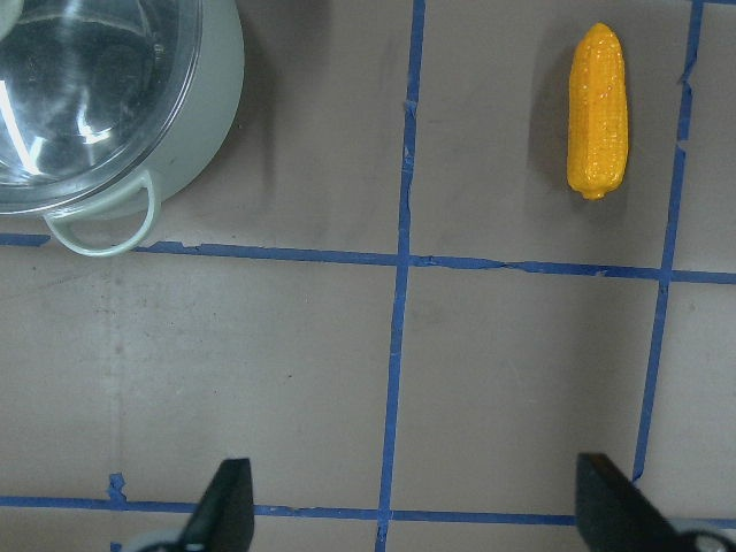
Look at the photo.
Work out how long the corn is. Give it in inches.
5
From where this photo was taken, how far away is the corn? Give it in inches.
16
